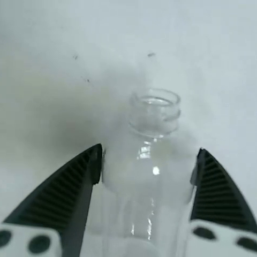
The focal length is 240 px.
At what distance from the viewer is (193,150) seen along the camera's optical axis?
0.132 meters

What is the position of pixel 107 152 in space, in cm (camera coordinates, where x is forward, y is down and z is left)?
(13.4, 1.3, 1.2)

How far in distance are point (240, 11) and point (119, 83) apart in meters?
0.061

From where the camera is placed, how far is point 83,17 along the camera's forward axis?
0.355 ft

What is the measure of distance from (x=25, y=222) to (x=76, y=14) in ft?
0.288

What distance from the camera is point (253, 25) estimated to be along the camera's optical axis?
0.106 m

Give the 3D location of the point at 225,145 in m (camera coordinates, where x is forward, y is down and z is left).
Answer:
(0.130, 0.009, -0.051)

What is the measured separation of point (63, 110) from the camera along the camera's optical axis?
4.97 inches

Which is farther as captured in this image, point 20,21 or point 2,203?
point 2,203

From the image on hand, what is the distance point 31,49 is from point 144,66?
54 millimetres

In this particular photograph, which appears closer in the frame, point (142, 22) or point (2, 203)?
point (142, 22)

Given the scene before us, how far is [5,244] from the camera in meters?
0.071

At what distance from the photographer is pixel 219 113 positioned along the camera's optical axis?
0.123m

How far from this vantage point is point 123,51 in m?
0.113

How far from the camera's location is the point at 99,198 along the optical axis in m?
0.150

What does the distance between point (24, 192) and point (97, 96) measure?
0.261 ft

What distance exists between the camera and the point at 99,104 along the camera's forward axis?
124 millimetres

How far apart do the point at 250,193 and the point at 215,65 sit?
7.8 cm

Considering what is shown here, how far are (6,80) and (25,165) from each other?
0.050 metres

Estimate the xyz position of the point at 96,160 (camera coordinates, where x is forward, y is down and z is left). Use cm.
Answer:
(12.2, 1.6, 1.6)
